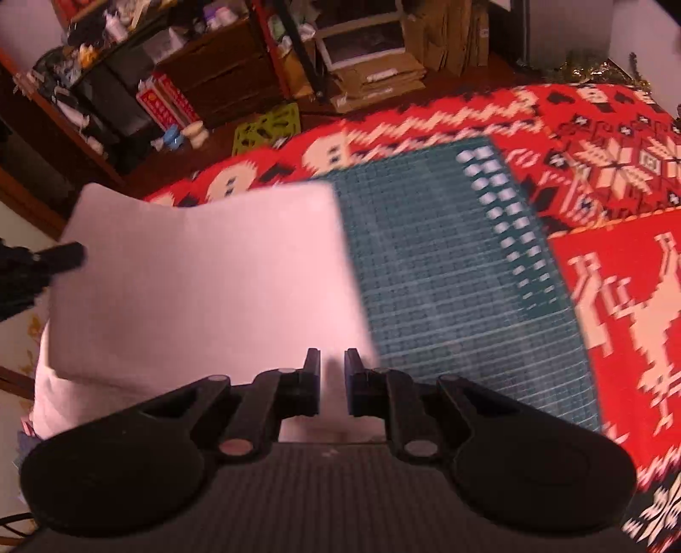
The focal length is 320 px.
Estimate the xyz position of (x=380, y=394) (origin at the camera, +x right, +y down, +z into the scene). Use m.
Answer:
(0.015, 0.034, 0.088)

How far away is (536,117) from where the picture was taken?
0.264 meters

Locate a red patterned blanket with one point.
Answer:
[617,298]

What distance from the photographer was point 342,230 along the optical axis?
0.273m

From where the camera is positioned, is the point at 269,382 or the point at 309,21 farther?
the point at 309,21

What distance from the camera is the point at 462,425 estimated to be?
0.063m

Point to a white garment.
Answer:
(204,277)

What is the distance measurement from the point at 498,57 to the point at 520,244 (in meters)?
1.471

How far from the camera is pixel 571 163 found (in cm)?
22.7

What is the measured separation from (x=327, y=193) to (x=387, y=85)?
45.20 inches

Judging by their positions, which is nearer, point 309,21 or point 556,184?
point 556,184

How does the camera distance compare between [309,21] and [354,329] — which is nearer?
[354,329]

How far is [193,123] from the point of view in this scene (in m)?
1.386

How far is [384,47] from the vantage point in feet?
4.056

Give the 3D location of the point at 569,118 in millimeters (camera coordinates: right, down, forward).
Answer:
(275, -185, 249)

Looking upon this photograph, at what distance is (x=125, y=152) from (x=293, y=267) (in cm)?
204.6

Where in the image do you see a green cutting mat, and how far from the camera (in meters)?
(447, 277), 0.225 meters

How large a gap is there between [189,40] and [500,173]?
1.492 m

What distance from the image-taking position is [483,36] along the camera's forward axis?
3.008 ft

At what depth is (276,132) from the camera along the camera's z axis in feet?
3.673
